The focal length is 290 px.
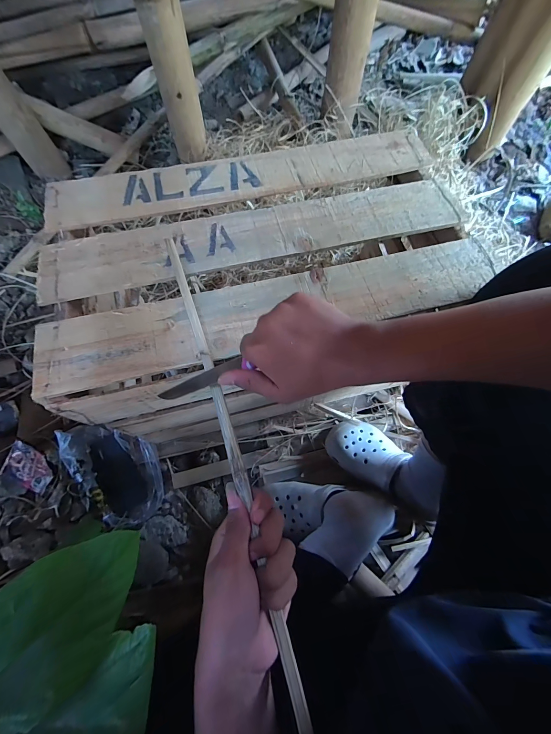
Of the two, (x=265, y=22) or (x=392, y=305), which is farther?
(x=265, y=22)

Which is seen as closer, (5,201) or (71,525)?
(71,525)

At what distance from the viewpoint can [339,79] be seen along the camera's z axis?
2.511ft

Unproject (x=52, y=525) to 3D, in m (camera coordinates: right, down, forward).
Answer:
(-0.465, 0.331, 0.620)

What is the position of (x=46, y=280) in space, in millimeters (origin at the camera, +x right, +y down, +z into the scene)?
(-291, -110, 373)

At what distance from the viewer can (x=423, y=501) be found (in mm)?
526

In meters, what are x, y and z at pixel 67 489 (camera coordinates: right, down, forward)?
(-0.448, 0.263, 0.638)

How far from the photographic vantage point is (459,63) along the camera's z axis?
3.867ft

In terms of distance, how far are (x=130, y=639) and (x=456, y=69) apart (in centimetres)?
196.4

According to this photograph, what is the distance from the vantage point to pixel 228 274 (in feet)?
2.589

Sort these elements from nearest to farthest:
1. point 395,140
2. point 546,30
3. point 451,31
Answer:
point 395,140 < point 546,30 < point 451,31

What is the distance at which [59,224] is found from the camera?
405mm

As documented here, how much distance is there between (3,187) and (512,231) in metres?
1.581

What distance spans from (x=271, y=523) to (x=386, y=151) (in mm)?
565

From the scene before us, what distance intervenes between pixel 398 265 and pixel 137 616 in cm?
73.1

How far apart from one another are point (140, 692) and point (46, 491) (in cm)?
47.2

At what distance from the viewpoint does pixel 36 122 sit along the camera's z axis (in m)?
0.797

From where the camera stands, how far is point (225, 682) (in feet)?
0.742

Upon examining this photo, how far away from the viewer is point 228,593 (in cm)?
22.9

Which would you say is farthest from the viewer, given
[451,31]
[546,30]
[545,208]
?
[545,208]

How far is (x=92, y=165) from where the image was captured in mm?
925

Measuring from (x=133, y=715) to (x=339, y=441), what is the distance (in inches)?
18.44

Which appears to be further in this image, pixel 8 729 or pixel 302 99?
pixel 302 99
